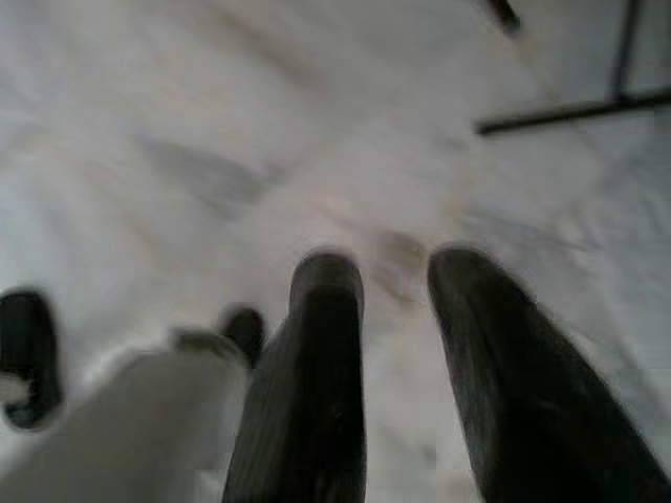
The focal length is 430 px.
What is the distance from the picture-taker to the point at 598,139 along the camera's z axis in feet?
2.50

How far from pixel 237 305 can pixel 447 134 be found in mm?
431

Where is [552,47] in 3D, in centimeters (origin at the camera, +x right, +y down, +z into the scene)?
(40.9, -37.3, 79.7)

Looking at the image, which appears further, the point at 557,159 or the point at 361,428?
the point at 557,159

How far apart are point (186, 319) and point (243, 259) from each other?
0.388 feet

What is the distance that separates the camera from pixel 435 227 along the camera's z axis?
664 millimetres

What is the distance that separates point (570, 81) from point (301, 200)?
0.56 metres

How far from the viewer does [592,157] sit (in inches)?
29.41

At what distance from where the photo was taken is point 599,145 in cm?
75.8

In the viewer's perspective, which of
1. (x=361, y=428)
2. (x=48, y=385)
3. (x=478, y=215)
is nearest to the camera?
(x=361, y=428)

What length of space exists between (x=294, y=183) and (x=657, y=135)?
0.68 metres

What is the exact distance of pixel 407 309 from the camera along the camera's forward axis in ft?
2.15

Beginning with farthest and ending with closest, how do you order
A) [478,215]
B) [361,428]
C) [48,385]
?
[478,215], [48,385], [361,428]

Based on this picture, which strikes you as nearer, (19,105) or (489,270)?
(489,270)

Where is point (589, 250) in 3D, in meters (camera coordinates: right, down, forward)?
(0.424, 0.008, 0.704)

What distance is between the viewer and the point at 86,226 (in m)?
0.60

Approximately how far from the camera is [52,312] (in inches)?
23.52

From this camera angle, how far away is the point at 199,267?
2.021 feet

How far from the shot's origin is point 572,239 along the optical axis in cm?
70.1

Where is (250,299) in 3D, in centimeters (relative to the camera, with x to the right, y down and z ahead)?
(-12.3, 7.7, 62.2)

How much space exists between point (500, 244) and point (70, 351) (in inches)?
25.86

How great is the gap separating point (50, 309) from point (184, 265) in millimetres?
192

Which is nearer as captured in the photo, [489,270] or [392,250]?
[489,270]
